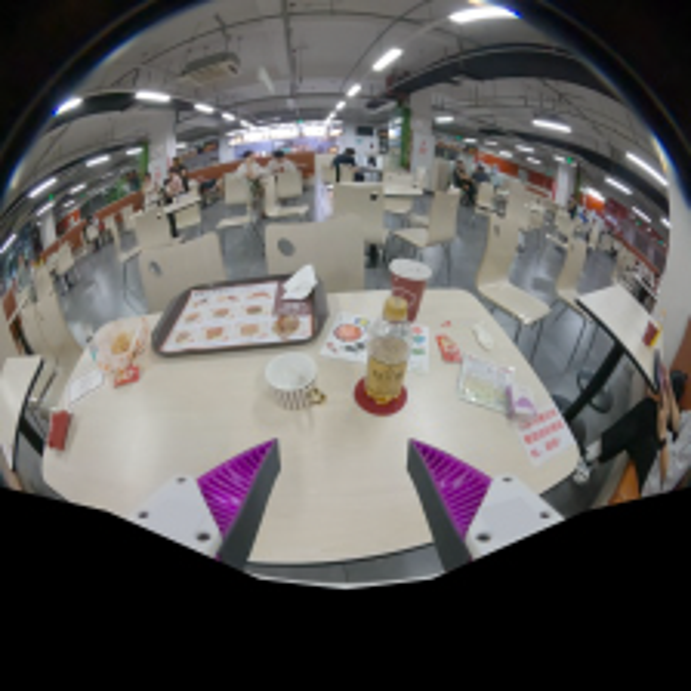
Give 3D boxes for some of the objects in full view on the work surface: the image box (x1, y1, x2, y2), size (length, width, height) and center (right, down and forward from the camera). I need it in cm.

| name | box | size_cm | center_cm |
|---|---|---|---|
| striped white mug | [265, 355, 327, 410] | [8.3, 8.3, 6.0] | [-8.3, 6.2, 42.6] |

